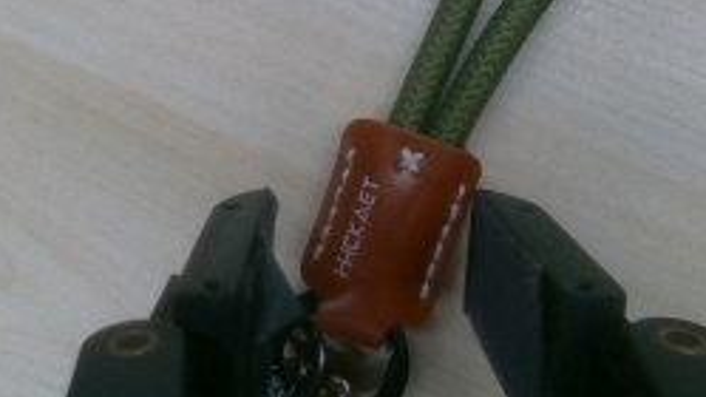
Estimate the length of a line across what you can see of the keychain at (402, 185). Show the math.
True size ≈ 2.6 cm
Endpoints: (334, 156), (467, 213)
Size in the image = √((467 - 334)² + (213 - 156)²) = 145 px
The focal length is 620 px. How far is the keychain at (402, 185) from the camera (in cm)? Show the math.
Distance from the camera = focal length · true size / size in the image = 620 · 2.6 / 145 = 11.1 cm
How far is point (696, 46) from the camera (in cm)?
10.9
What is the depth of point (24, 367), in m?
0.136
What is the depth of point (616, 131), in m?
0.113
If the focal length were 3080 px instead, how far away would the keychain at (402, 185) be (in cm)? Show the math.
Distance from the camera = focal length · true size / size in the image = 3080 · 2.6 / 145 = 55.2 cm
